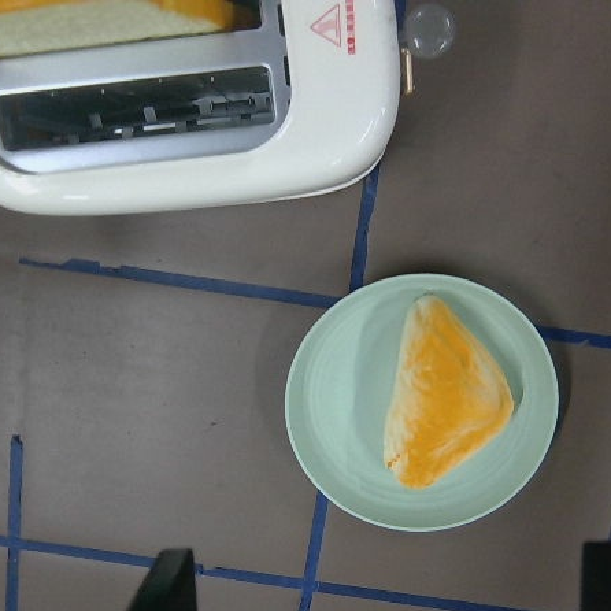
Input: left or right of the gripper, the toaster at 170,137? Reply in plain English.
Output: Aligning the TCP with the toaster at 170,137 requires a shift to the left.
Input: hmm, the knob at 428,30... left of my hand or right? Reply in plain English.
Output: With the gripper as reference, the knob at 428,30 sits to the right.
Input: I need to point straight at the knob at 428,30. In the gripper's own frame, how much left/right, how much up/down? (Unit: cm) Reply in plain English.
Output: To line the gripper up with the knob at 428,30 in its own frame, it should move 3.0 centimeters to the right and 18.6 centimeters up.
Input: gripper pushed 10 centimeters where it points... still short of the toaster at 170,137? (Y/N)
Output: Y
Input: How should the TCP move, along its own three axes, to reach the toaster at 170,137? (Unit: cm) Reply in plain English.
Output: In the gripper's own frame, the offset from the fingertips to the toaster at 170,137 is 9.1 centimeters to the left, 13.5 centimeters up and 15.1 centimeters forward.
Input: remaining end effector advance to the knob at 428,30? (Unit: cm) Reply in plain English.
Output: In the gripper's forward direction, the gap from the tips to the knob at 428,30 measures 15.7 centimeters.
